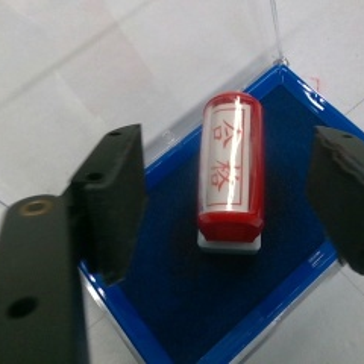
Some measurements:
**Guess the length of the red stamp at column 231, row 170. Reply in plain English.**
I'd put the red stamp at column 231, row 170 at 5.5 centimeters.

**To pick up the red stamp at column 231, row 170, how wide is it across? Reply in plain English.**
About 2.1 centimeters, judging by the image.

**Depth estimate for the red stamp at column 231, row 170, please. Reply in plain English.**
The red stamp at column 231, row 170 sits about 10.3 centimeters away.

